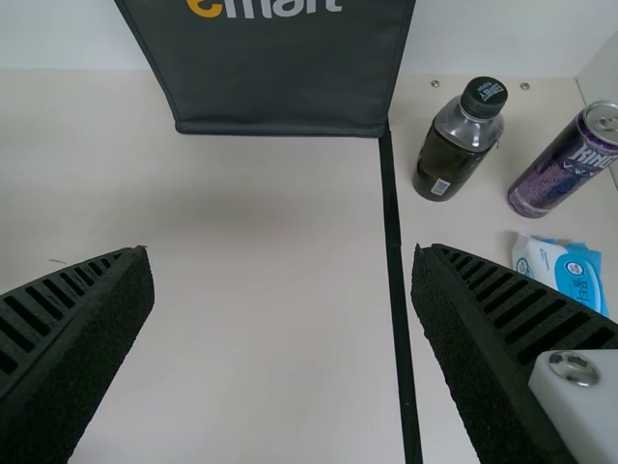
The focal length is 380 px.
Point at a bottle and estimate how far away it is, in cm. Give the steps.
Location: (466, 128)
Endpoints: (434, 119), (484, 156)
Span in pixels = √((484 - 434)² + (156 - 119)²) = 62 px
True span ≈ 6.7 cm
Depth = focal length · true span / span in pixels = 380 · 6.7 / 62 = 41.1 cm
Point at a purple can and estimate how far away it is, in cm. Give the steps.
Location: (584, 149)
Endpoints: (551, 143), (588, 180)
Span in pixels = √((588 - 551)² + (180 - 143)²) = 52 px
True span ≈ 5.5 cm
Depth = focal length · true span / span in pixels = 380 · 5.5 / 52 = 40.2 cm
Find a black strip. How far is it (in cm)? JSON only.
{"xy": [410, 430], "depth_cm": 39.0}
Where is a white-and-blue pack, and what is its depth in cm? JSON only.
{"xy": [567, 268], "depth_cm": 42.2}
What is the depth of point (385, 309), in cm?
44.4
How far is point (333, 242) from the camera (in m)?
0.48
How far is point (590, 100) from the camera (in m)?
0.59
